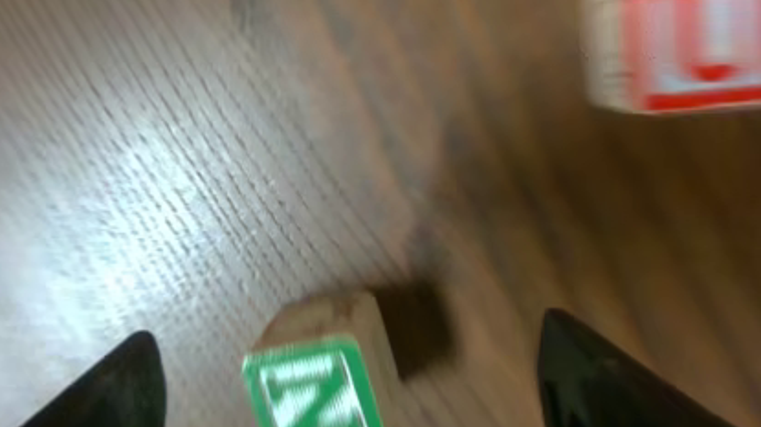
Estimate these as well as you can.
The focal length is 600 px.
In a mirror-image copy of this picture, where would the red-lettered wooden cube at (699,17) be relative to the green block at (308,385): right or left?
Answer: left
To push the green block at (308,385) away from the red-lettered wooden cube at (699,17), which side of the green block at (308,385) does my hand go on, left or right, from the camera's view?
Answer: right
